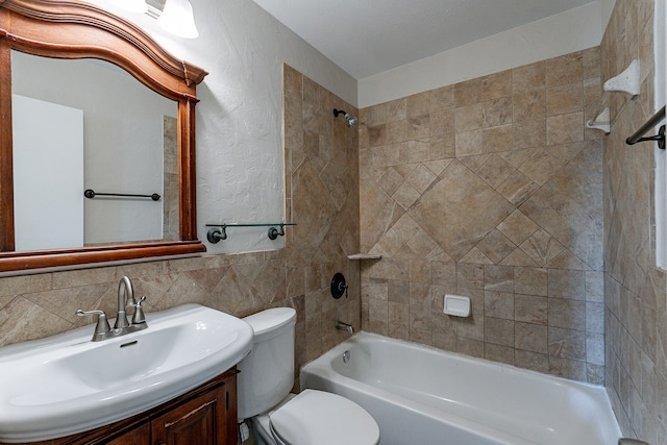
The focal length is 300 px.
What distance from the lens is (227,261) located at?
149cm

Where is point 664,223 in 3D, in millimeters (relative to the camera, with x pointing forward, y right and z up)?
(869, 959, -3)

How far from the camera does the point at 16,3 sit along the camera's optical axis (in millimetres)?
927

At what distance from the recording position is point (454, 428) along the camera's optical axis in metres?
1.36

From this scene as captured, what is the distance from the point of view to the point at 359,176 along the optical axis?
2.56 meters

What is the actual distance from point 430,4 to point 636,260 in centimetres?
161

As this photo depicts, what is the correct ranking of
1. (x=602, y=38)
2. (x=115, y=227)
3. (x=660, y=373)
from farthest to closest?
(x=602, y=38) > (x=115, y=227) > (x=660, y=373)

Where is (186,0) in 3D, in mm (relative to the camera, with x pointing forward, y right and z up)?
(1249, -614, 925)

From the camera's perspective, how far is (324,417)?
138 centimetres

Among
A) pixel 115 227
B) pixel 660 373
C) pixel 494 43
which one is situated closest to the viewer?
pixel 660 373

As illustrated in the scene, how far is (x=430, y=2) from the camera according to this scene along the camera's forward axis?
169 centimetres

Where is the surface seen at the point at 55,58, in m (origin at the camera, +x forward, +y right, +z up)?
(1.01, -0.94, 0.55)

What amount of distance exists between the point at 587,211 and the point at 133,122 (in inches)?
92.8

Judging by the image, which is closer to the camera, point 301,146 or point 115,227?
point 115,227

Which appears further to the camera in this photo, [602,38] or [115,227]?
[602,38]

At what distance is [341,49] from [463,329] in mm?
2171

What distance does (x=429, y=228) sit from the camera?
2.23 m

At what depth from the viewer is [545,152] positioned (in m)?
1.83

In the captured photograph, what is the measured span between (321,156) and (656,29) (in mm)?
1619

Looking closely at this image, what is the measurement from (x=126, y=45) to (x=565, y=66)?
2.28 meters

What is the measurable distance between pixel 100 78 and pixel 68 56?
0.33 ft

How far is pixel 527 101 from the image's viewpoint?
74.4 inches

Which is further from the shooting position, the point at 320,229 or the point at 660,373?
the point at 320,229
